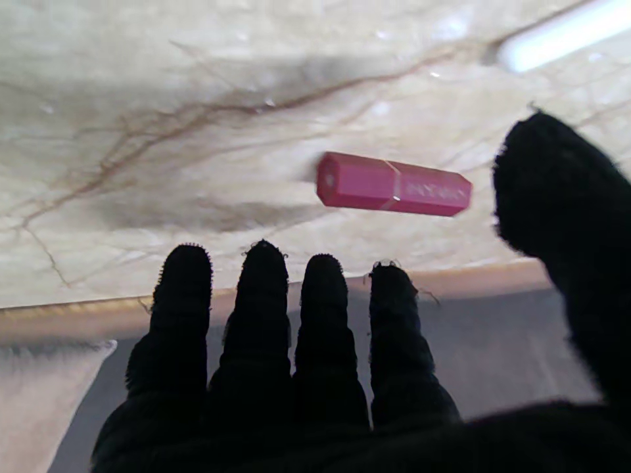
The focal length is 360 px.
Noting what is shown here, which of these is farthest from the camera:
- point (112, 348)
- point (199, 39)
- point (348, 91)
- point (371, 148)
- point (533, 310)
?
point (533, 310)

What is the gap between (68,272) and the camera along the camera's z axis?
250 millimetres

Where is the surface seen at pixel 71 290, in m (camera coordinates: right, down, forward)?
(-0.198, 0.044, 0.285)

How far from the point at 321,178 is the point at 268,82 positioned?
0.057 meters

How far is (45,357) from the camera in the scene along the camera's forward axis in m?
0.310

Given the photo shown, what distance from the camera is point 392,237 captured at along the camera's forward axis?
0.928 ft

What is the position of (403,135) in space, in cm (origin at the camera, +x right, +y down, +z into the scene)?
(3.9, -4.6, 16.2)

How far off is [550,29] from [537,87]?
0.032 metres

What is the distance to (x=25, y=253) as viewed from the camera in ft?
0.704

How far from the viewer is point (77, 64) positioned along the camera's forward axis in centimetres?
10.5

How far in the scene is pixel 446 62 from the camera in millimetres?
126

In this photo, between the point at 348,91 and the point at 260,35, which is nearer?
the point at 260,35

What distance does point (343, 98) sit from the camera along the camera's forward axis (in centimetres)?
13.5

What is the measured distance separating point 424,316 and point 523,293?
12.4cm

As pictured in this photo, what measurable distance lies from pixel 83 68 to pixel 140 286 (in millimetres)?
230

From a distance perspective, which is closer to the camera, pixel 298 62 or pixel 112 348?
pixel 298 62

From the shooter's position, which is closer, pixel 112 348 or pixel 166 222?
pixel 166 222

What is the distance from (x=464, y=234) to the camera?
0.977 feet

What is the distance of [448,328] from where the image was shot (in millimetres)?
376

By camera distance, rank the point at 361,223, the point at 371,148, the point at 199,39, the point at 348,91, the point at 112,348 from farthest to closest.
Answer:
the point at 112,348, the point at 361,223, the point at 371,148, the point at 348,91, the point at 199,39

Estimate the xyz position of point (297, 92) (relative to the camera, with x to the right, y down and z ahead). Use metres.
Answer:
(-0.007, -0.051, 0.128)

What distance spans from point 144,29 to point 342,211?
0.150 m

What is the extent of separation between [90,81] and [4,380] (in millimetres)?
322
